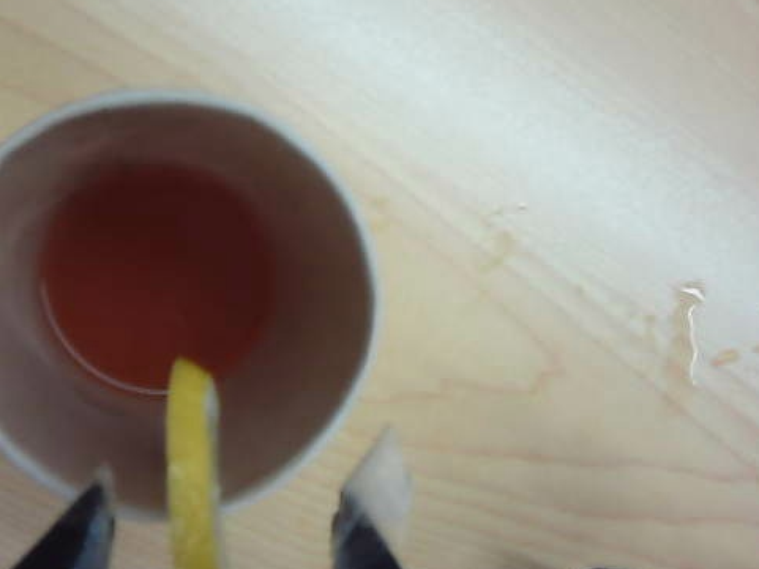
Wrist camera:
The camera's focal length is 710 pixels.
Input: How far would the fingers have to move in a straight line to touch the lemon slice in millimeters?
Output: 10
